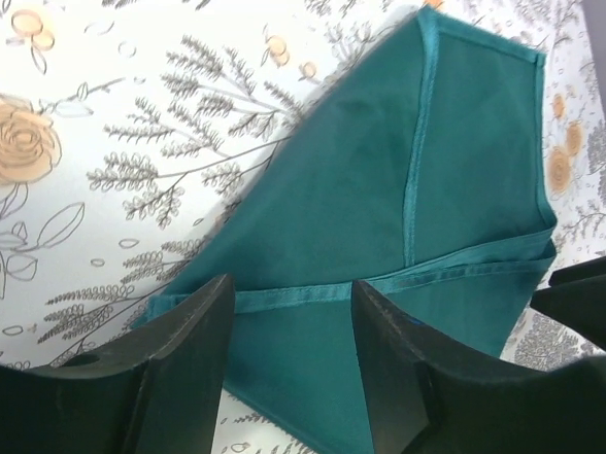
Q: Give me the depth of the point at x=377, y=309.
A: 108 millimetres
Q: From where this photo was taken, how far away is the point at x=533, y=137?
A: 325 millimetres
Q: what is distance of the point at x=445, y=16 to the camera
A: 261 millimetres
